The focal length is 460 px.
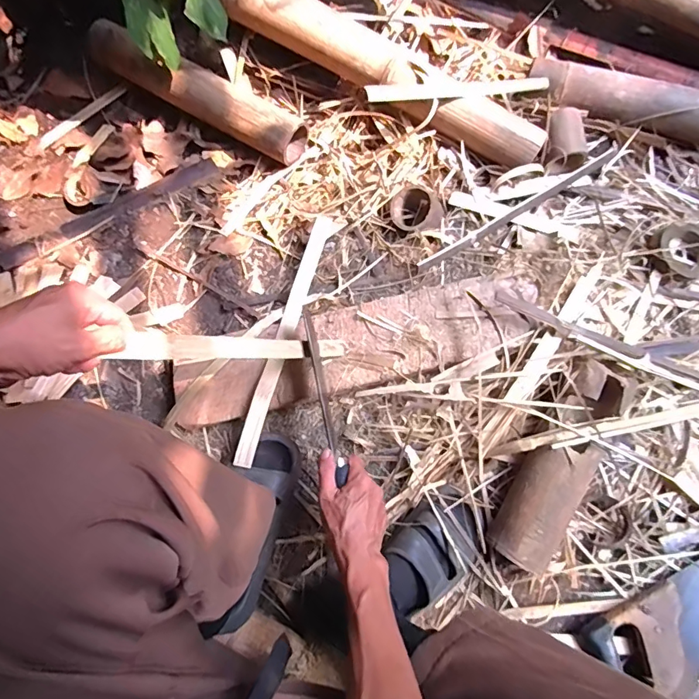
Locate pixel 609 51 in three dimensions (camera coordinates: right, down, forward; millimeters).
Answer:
(458, -525, 811)

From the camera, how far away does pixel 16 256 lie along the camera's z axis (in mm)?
758

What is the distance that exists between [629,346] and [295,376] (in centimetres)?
47.4

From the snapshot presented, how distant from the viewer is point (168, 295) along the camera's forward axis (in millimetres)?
740

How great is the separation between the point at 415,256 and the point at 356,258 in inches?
3.75

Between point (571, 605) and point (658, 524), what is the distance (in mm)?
164

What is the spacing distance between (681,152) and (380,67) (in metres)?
0.536

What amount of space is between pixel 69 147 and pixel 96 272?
26.7 cm

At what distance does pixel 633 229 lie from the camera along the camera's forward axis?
0.738 metres

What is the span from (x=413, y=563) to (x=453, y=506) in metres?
0.095

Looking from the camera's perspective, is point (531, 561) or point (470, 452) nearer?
point (531, 561)

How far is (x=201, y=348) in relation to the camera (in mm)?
483

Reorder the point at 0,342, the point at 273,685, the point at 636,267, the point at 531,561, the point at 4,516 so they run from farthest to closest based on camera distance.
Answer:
1. the point at 636,267
2. the point at 531,561
3. the point at 273,685
4. the point at 0,342
5. the point at 4,516

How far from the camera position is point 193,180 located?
807mm

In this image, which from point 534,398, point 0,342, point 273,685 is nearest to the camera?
point 0,342

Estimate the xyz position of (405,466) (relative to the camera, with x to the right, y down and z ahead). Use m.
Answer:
(0.083, 0.173, 0.677)

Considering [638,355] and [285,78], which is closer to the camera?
[638,355]

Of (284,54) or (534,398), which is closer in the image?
(534,398)

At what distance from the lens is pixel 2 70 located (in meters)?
0.894

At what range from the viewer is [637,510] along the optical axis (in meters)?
0.653

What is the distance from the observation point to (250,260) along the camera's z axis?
2.470ft

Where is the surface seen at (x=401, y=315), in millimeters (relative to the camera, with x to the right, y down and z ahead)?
(77, -51, 679)

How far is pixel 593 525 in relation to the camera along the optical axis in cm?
66.0
